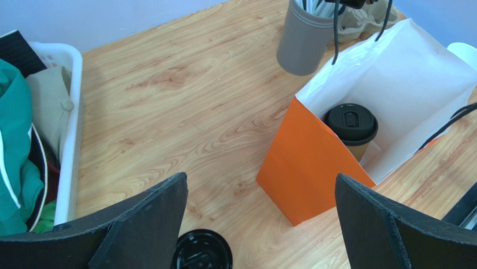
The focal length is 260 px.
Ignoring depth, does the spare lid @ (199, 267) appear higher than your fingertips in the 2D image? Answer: No.
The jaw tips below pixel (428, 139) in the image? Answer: Yes.
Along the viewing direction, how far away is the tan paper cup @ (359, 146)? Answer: Roughly 421 millimetres.
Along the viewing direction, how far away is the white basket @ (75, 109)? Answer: Roughly 381 millimetres.
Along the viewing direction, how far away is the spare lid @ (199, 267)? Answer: Roughly 360 millimetres.
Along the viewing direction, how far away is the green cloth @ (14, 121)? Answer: Roughly 309 millimetres.
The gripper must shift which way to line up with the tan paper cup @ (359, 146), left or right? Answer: It's right for the tan paper cup @ (359, 146).
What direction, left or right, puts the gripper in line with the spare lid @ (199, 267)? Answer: Left, that's it.
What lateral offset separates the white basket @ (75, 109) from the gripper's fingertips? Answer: Just about 273 millimetres to the left.
